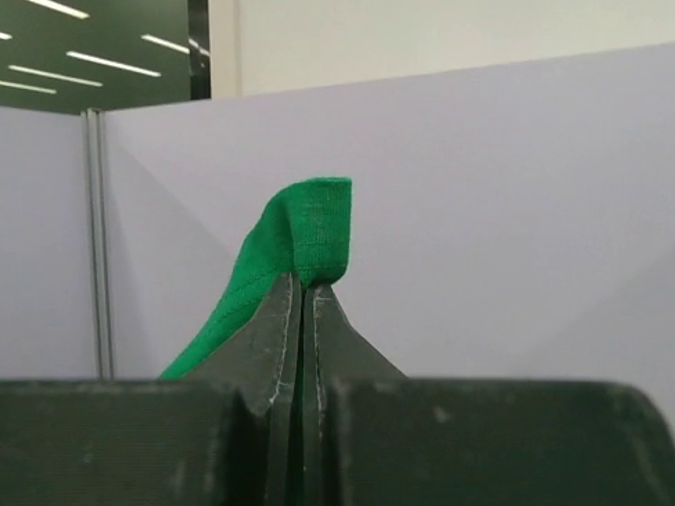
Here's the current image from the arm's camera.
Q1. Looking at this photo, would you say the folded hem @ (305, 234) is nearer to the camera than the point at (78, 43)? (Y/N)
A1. Y

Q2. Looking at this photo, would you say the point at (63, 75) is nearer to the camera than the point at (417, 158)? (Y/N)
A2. N

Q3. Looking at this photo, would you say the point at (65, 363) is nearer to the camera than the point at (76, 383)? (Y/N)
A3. N

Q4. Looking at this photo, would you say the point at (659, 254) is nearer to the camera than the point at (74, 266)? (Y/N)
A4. Y

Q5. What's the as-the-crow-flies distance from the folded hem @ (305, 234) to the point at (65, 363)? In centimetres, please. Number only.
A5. 105

